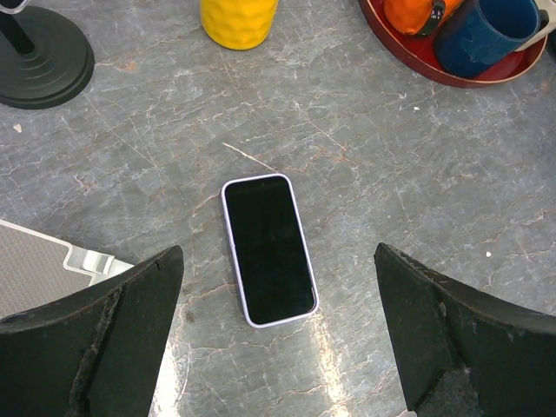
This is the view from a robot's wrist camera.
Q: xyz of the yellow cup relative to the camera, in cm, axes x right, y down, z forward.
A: (-4.9, -19.9, 36.1)
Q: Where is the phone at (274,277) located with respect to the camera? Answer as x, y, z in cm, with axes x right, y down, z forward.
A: (-0.8, 6.8, 34.0)
